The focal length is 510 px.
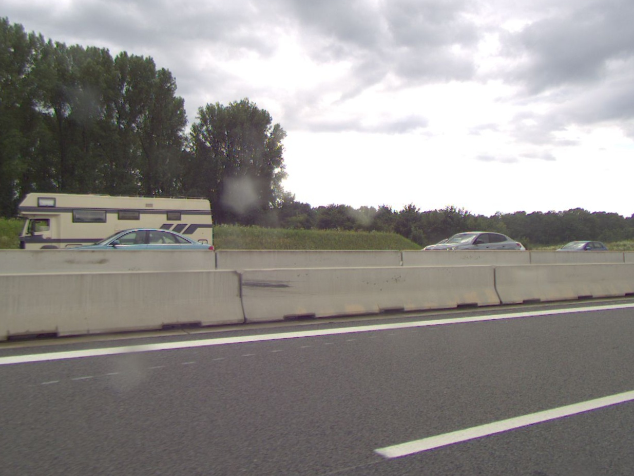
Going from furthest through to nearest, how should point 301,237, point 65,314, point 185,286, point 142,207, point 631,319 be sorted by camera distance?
point 301,237
point 142,207
point 631,319
point 185,286
point 65,314

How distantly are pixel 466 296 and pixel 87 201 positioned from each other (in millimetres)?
18757

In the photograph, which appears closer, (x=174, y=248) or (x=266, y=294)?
(x=266, y=294)

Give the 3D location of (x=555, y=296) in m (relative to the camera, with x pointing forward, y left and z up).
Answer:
(12.19, -5.56, -1.31)

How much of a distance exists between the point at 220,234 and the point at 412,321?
19.4 m

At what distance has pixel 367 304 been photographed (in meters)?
9.37

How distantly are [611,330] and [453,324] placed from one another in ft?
7.74

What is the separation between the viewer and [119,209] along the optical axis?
78.0 ft

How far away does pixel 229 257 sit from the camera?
41.8 ft

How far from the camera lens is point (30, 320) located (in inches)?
253

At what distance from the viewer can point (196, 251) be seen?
12288 mm

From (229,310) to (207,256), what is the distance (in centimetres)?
472

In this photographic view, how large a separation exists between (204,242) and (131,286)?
780 cm

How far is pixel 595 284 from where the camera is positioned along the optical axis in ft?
43.4

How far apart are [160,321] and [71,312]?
1215 mm

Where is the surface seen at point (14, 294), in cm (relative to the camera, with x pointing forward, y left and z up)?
(644, 398, -71)

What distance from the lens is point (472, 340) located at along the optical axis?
23.1ft

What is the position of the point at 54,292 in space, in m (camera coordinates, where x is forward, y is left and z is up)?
(6.66, 3.56, -0.71)

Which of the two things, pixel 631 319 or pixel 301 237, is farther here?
pixel 301 237

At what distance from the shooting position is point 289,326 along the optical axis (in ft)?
28.3

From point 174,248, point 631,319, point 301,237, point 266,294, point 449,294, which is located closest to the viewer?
point 266,294

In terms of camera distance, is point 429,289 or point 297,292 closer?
point 297,292

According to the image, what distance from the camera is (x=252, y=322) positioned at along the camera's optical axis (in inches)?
320
